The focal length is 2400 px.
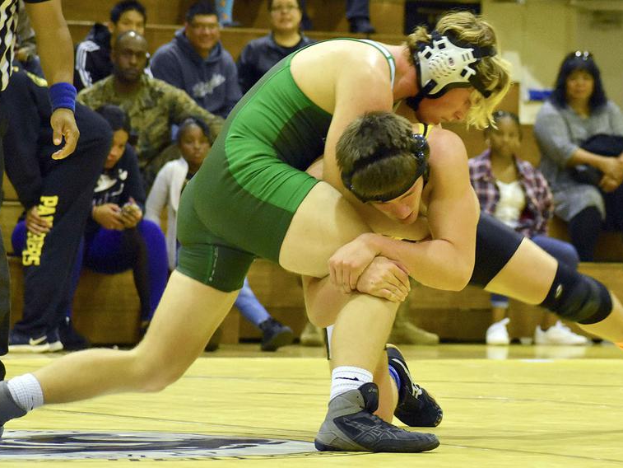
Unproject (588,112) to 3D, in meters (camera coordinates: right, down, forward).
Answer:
(1.64, -0.72, 14.18)

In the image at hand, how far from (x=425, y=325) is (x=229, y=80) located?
1.79m

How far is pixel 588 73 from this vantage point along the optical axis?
13922 millimetres

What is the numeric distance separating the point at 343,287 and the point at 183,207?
0.86 meters

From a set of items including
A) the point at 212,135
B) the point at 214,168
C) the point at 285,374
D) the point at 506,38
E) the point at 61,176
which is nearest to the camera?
the point at 214,168

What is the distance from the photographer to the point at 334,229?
4.77 metres

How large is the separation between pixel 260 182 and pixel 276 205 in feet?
0.27

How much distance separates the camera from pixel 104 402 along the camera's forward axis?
681 cm

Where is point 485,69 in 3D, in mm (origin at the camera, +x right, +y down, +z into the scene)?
(381, -359, 5243)

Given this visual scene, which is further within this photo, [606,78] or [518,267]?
[606,78]

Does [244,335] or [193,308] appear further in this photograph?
[244,335]

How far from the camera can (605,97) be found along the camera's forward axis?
14.1 m

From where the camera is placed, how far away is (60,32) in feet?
20.4

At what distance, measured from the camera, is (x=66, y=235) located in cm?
1046

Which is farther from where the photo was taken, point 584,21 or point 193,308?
point 584,21

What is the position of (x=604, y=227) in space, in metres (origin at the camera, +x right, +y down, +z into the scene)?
(1.73, -0.04, 14.16)

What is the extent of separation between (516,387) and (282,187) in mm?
3118

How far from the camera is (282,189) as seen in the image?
4.85 metres

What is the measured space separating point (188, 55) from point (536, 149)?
8.36ft

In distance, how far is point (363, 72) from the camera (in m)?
4.84

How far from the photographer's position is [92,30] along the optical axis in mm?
13013

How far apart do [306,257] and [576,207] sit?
8977 mm

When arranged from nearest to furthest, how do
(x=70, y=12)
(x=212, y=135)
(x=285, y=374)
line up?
(x=285, y=374), (x=212, y=135), (x=70, y=12)
